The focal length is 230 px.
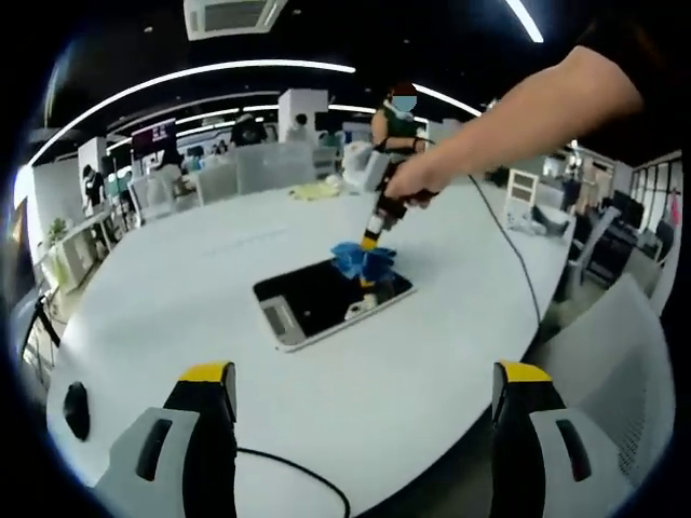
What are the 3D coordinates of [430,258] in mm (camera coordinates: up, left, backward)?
(12, -149, -463)

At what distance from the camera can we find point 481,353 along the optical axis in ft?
0.815

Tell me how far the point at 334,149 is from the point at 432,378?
121.57 inches

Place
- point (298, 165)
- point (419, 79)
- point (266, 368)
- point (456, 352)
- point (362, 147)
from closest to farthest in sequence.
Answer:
point (266, 368)
point (456, 352)
point (362, 147)
point (298, 165)
point (419, 79)

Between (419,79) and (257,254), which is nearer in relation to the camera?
(257,254)

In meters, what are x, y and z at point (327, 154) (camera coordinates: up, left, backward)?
(1.453, 0.411, -2.794)

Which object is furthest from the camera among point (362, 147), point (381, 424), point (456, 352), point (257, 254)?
point (257, 254)

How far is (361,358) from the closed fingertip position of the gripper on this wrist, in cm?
14.2

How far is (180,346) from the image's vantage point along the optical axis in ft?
0.778

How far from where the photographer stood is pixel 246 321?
0.298 meters

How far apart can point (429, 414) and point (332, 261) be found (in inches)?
12.63

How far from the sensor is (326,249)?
0.493 meters

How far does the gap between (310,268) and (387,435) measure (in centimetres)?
31.3

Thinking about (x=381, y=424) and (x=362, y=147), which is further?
(x=362, y=147)

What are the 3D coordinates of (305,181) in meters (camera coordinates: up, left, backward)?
(0.461, 0.301, -1.207)

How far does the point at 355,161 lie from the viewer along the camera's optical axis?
0.326 metres

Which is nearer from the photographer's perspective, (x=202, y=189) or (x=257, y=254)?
(x=257, y=254)

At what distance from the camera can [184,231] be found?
2.060ft

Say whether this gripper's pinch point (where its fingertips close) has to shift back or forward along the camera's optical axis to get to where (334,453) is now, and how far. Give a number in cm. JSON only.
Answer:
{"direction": "forward", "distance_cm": 2.7}

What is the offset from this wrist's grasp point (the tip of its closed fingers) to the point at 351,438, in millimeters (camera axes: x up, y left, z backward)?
(-110, 4, -42)

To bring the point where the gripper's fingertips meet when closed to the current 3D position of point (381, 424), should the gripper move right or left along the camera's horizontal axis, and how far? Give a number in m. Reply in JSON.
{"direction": "right", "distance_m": 0.025}

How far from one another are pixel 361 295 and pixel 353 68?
4.584 metres

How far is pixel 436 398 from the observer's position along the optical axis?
20.1cm

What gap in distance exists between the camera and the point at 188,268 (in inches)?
16.55

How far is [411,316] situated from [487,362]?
12.6 centimetres

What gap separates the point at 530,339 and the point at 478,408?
152 mm

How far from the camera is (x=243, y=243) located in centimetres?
52.9
